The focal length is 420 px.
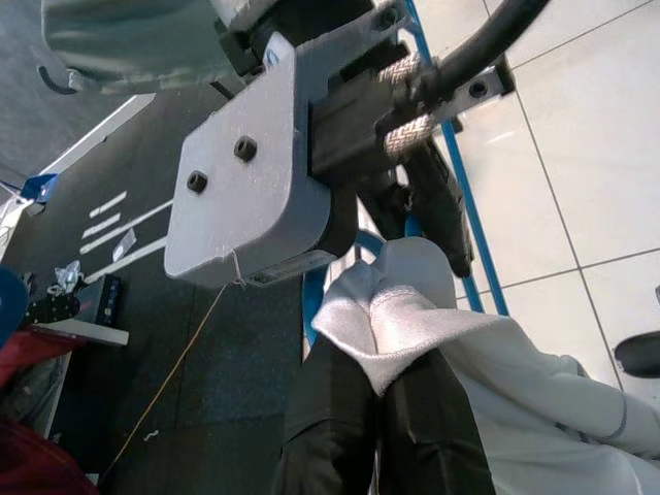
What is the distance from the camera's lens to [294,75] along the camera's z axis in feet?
0.340

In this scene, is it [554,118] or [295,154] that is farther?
[554,118]

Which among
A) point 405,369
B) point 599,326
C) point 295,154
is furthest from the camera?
point 599,326

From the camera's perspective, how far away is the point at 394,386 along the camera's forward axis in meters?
0.066

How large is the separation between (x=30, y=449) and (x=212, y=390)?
1.454ft

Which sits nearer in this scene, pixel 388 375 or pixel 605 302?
pixel 388 375

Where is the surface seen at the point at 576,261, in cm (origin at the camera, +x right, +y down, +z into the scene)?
(44.9, 2.4, 77.1)

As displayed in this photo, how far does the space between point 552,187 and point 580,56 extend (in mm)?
333

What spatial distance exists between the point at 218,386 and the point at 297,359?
26.9cm

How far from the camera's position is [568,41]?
962mm

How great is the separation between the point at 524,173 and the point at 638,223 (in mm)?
235

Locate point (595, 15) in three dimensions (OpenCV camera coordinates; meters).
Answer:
(0.595, -0.531, 0.950)

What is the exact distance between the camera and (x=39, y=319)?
1.042 meters

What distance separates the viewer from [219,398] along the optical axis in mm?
1103

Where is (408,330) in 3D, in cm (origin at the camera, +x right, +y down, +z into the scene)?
(1.3, 1.5, 7.4)

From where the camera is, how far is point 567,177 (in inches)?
33.15

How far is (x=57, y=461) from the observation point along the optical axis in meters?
1.064

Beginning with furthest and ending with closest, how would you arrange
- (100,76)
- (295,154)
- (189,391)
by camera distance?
(189,391) > (100,76) > (295,154)

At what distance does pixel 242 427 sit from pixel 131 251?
0.991 m

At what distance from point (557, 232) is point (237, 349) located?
0.828 m

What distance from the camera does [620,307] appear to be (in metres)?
0.703

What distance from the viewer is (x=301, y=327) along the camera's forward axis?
3.443 feet
